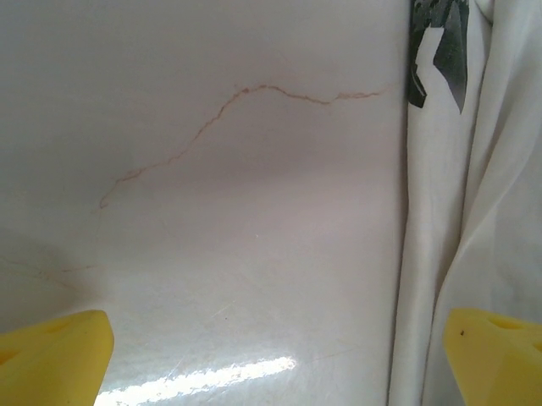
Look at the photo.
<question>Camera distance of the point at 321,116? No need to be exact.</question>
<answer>14 cm</answer>
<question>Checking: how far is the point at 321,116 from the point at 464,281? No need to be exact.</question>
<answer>14 cm</answer>
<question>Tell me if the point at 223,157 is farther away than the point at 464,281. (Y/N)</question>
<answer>N</answer>
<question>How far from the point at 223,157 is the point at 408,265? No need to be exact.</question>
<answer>11 cm</answer>
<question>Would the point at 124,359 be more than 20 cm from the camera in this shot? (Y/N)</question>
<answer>N</answer>
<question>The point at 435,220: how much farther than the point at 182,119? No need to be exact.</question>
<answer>7 cm</answer>
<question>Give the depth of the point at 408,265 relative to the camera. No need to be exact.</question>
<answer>17 cm</answer>
